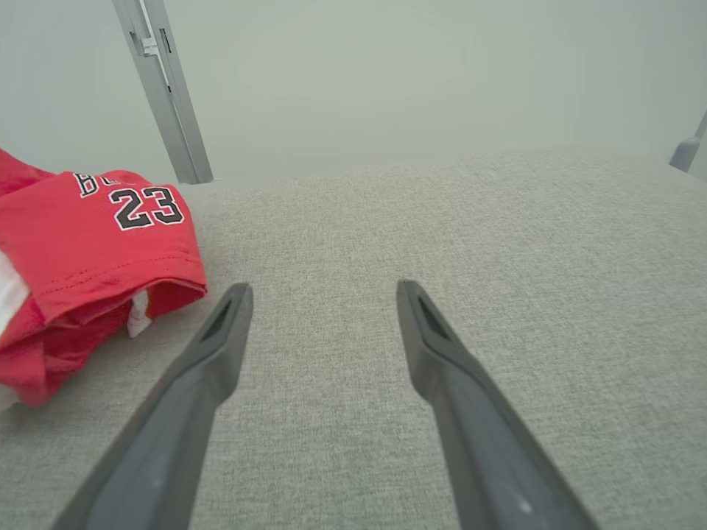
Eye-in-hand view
> For the spot at pixel (253, 400) and the spot at pixel (497, 221), which is farther from the camera? Reply in plain English.
It's the spot at pixel (497, 221).
> Estimate depth: the spot at pixel (274, 376). Reply in plain English.
Maybe 187mm.
> What's the as-the-crow-flies distance from the spot at pixel (497, 221) to the spot at pixel (496, 80)? Reply in plain English.
466mm
